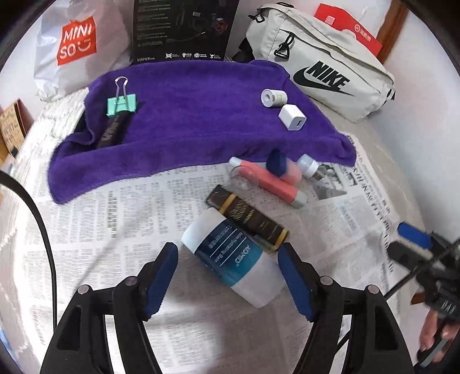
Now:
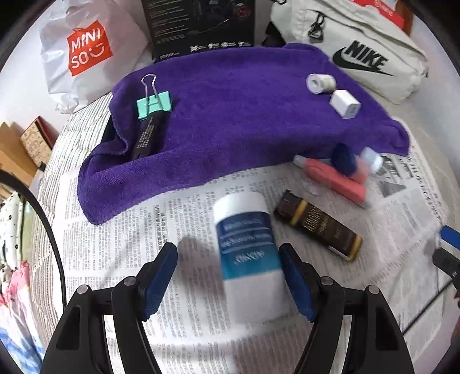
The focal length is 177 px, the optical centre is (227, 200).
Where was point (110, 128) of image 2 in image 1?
[82, 121]
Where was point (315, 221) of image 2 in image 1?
[240, 212]
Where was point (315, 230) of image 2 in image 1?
[239, 220]
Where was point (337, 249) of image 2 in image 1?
[263, 239]
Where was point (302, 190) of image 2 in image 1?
[234, 186]
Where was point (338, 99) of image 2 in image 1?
[286, 112]
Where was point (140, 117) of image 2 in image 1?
[108, 114]
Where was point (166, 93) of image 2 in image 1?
[133, 95]
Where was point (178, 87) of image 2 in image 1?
[146, 90]
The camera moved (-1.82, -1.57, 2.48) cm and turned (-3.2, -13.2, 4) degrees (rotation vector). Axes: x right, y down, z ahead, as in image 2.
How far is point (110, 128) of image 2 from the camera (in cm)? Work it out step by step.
In image 1: (82, 121)
Lens distortion: too large to triangulate
Estimated depth ≈ 14.5 cm
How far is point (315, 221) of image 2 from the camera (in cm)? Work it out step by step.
In image 1: (240, 212)
Lens distortion: too large to triangulate
Estimated depth ≈ 11.7 cm
